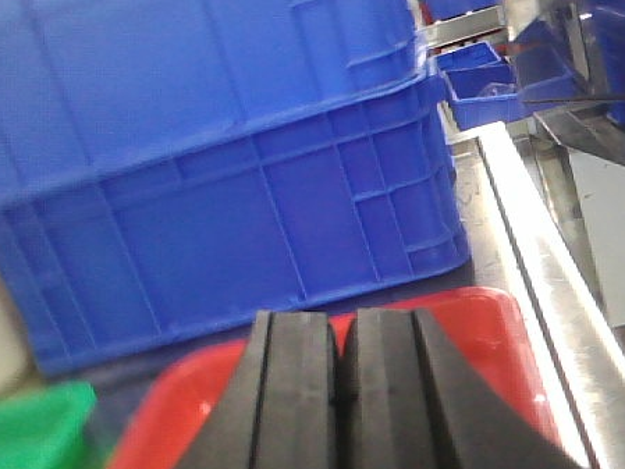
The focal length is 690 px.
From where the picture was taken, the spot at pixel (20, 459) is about 19.4 inches away.
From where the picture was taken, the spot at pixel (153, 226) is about 23.1 inches away.
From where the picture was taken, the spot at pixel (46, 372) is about 25.3 inches away.
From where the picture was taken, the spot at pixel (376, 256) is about 22.1 inches away.
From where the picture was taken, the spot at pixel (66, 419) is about 19.6 inches away.
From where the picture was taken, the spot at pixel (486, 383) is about 3.6 inches away.
